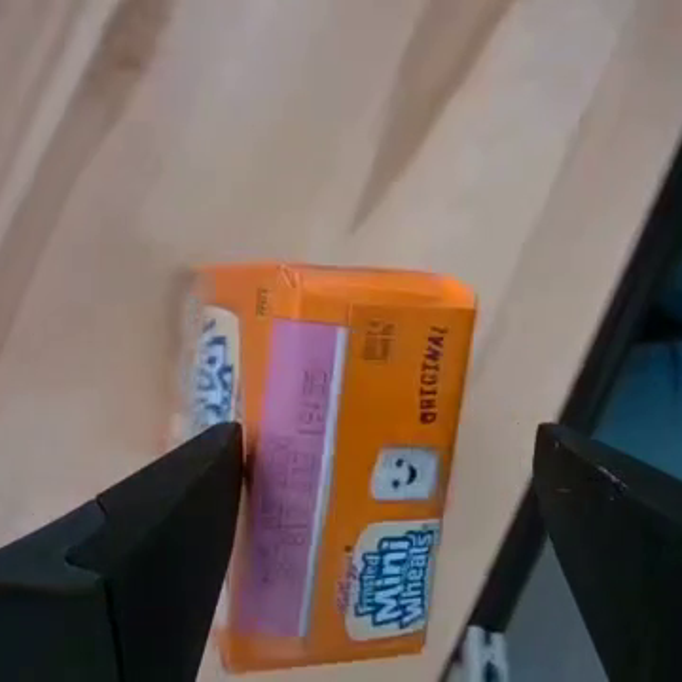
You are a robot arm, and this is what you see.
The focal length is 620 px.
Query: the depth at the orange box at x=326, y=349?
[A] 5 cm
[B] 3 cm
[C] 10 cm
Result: C
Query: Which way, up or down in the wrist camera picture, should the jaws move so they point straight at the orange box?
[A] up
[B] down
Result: A
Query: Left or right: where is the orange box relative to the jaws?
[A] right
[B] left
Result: B
